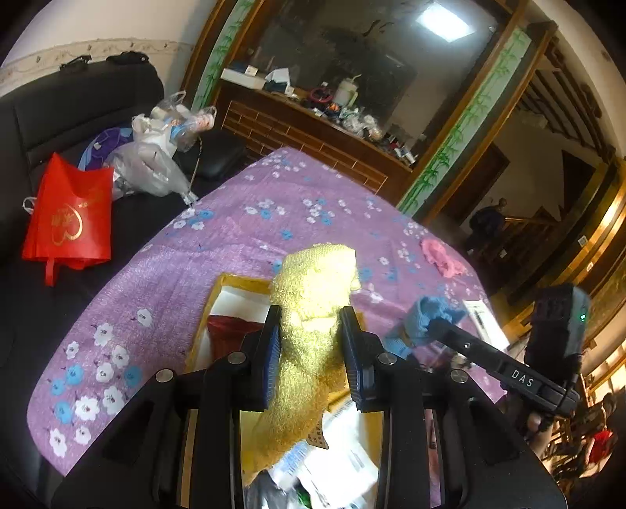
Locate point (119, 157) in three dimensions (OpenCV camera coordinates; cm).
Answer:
(-66.0, -34.1, 58.8)

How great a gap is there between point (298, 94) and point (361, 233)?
0.99 m

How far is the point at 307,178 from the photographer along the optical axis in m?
0.60

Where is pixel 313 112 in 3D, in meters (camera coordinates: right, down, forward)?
(0.020, -0.727, 1.065)

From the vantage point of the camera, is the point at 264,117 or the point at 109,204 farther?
the point at 264,117

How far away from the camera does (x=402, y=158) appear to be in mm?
1171

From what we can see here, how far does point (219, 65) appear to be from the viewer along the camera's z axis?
1021 mm

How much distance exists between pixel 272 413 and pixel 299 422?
0.01m

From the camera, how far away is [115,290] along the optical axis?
19.0 centimetres

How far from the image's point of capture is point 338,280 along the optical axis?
12.0 cm

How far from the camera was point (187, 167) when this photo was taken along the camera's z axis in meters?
0.88

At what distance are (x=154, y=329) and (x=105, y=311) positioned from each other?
5.8cm

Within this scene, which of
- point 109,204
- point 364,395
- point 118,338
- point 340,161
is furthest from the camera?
point 340,161

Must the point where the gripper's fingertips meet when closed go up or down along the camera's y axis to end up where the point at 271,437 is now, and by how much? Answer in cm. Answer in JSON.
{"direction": "down", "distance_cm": 4.4}

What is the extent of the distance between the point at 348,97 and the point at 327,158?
0.41 m

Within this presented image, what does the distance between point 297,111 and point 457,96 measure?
0.91 meters

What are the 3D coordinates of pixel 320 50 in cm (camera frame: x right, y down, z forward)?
(6.1, -116.9, 99.5)

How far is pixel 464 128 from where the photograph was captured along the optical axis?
1.07m

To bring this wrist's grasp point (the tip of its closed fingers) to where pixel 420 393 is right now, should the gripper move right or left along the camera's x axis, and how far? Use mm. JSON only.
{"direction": "right", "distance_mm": 31}

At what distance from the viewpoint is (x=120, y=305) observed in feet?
0.61

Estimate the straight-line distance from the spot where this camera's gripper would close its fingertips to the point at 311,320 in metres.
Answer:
0.03

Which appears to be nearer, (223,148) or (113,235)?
(113,235)

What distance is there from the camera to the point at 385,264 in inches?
19.60

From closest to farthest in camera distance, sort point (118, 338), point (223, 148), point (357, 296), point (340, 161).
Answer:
1. point (118, 338)
2. point (357, 296)
3. point (223, 148)
4. point (340, 161)

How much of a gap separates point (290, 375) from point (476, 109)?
63.49 inches

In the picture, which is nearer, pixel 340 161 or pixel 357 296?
pixel 357 296

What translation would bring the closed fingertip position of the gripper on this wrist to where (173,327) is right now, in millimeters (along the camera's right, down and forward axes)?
(-137, 37, 77)
